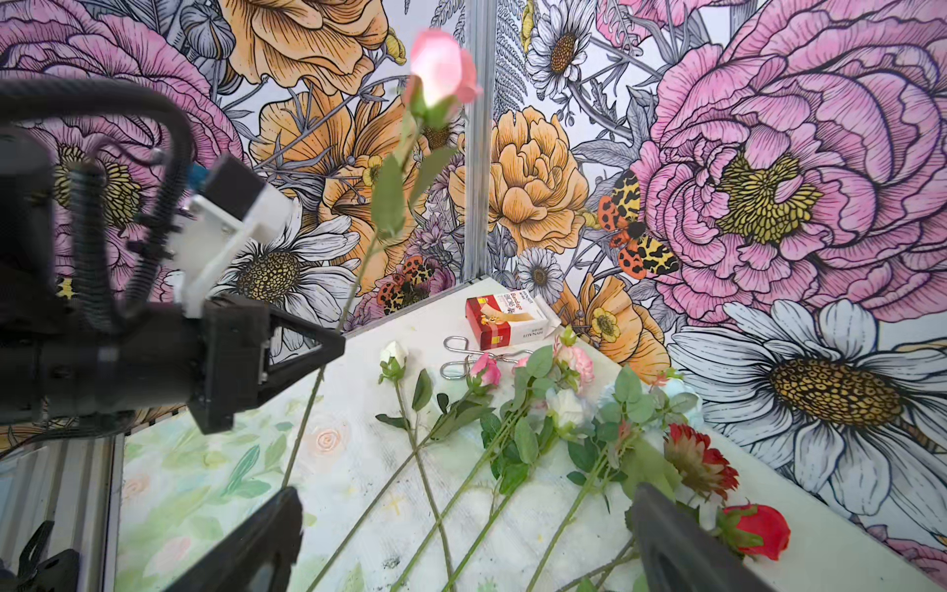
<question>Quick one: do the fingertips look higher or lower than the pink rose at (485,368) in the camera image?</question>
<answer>lower</answer>
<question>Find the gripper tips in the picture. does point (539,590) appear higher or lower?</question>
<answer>lower</answer>
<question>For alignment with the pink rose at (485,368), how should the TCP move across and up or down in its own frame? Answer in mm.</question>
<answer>28 millimetres to the right, 224 millimetres down</answer>
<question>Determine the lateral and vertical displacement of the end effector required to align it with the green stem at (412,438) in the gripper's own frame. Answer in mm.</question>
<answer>77 millimetres to the left, 275 millimetres down</answer>
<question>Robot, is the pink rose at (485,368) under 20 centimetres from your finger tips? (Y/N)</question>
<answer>N</answer>
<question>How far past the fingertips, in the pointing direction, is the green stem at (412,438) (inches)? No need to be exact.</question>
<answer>approximately 11 inches</answer>
